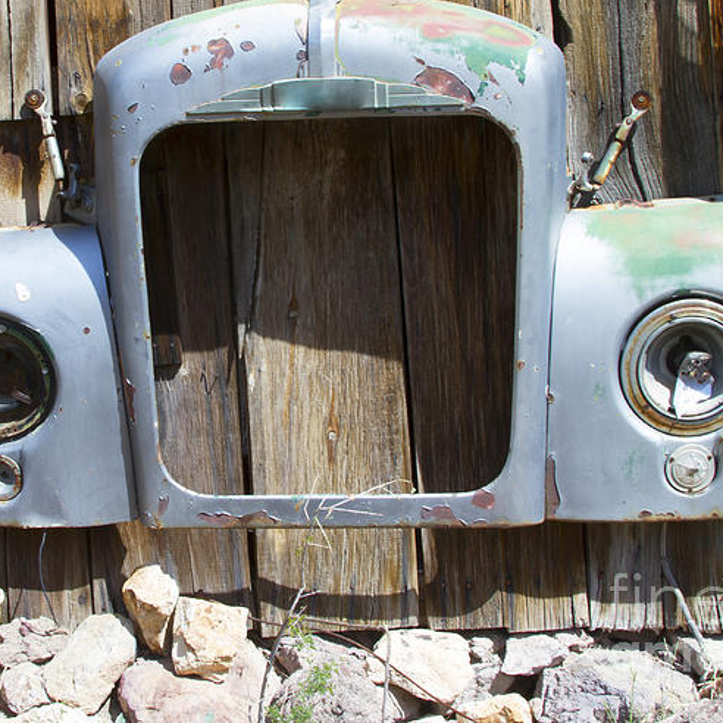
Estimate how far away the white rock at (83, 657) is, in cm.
221.5
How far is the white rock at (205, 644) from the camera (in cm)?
218.9
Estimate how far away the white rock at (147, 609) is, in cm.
224.0
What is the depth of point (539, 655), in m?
2.195
